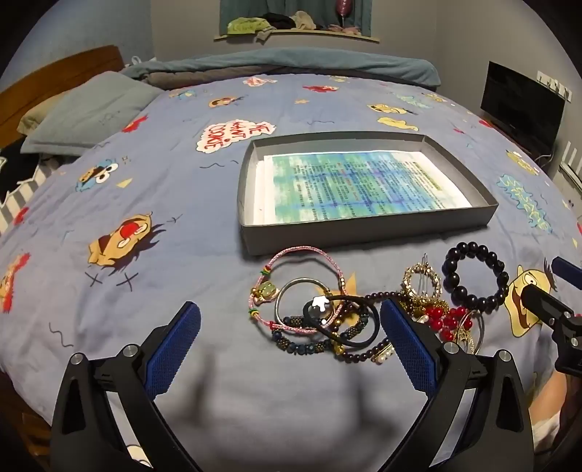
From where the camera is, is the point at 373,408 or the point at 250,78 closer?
the point at 373,408

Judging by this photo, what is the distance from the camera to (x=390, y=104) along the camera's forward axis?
1.811 ft

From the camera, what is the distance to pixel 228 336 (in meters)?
0.15

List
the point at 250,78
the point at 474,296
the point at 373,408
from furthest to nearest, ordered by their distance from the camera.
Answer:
the point at 250,78
the point at 474,296
the point at 373,408

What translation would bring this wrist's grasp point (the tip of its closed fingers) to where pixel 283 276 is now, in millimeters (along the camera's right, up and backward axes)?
(-6, 5, -54)

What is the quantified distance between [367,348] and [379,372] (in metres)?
0.02

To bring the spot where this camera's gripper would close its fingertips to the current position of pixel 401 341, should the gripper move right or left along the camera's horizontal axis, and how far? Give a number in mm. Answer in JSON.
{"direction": "right", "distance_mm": 48}

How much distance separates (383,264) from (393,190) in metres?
0.12

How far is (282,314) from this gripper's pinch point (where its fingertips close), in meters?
0.04

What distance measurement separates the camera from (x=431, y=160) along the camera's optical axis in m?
0.30

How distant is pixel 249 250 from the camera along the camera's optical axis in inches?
7.53

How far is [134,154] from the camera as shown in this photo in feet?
1.19

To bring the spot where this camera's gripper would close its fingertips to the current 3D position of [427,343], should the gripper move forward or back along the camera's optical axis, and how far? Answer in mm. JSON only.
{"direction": "back", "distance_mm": 64}

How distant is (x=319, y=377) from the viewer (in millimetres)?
137

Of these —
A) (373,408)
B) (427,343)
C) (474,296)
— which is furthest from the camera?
(474,296)

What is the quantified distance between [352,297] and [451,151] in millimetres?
402

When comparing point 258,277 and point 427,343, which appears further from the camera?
point 258,277

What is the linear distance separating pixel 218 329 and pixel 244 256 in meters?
0.07

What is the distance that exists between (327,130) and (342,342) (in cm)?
37.3

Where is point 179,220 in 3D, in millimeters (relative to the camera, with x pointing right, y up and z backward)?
(-129, 22, -234)

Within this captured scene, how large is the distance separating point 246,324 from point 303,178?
0.19m

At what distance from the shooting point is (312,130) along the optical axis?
0.39 meters

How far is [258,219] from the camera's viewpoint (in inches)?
9.08

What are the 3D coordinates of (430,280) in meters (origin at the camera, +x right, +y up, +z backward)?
(0.125, -0.036, -0.172)

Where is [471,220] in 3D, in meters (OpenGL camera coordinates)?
(0.202, 0.021, -0.191)

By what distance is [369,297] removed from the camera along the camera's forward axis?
6.54 inches

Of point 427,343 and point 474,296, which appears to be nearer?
point 427,343
